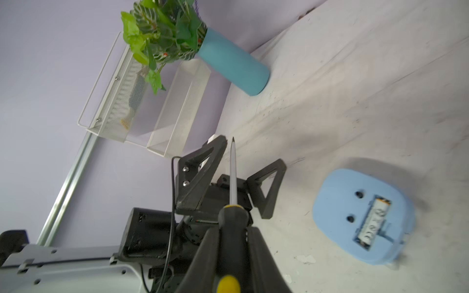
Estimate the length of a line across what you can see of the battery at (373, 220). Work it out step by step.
Physical size ≈ 5.5 cm
Edge pixels: (362, 245), (384, 199)
Size in pixels = √((384 - 362)² + (245 - 199)²) = 51 px
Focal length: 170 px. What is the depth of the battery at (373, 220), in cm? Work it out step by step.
Depth = focal length × physical size / size in pixels = 170 × 5.5 / 51 = 18.3 cm
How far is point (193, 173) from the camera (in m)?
0.200
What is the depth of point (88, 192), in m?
0.540
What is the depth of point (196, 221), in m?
0.194
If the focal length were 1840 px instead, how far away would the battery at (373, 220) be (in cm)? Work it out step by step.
Depth = focal length × physical size / size in pixels = 1840 × 5.5 / 51 = 198.4 cm
